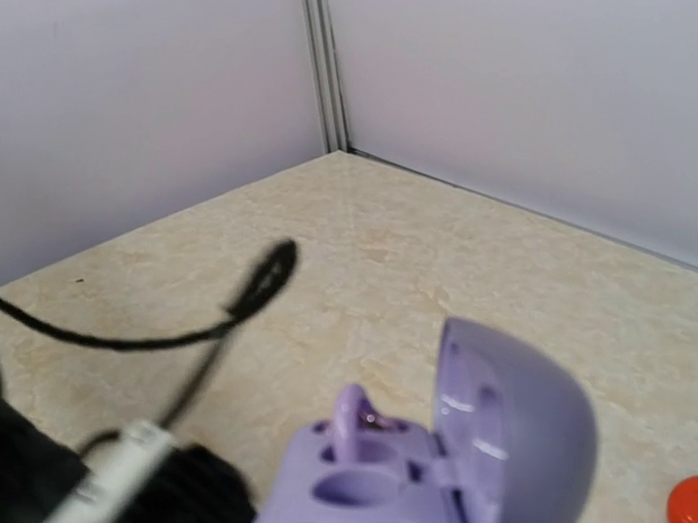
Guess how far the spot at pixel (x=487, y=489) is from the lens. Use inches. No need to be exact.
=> 3 in
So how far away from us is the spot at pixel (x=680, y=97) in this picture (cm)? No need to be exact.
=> 52 cm
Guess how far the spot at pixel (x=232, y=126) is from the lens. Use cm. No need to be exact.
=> 91 cm
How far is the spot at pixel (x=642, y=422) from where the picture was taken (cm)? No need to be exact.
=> 39 cm
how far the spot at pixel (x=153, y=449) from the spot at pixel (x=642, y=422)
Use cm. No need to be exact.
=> 36 cm
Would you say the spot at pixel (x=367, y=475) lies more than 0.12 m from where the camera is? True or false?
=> false
